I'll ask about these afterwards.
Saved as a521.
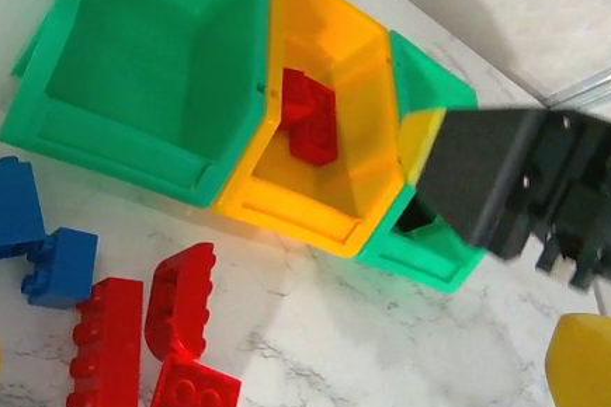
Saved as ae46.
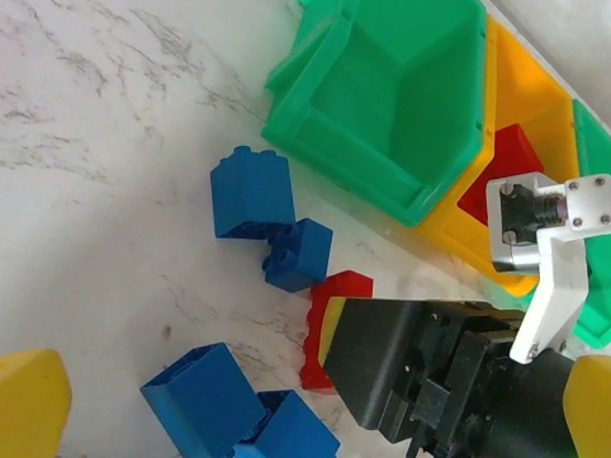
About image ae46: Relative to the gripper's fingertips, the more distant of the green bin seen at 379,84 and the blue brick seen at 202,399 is the green bin.
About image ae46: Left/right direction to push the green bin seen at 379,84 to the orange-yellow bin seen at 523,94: right.
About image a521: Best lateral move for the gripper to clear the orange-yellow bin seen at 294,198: left.
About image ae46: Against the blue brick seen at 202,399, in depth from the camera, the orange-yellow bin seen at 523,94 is farther.
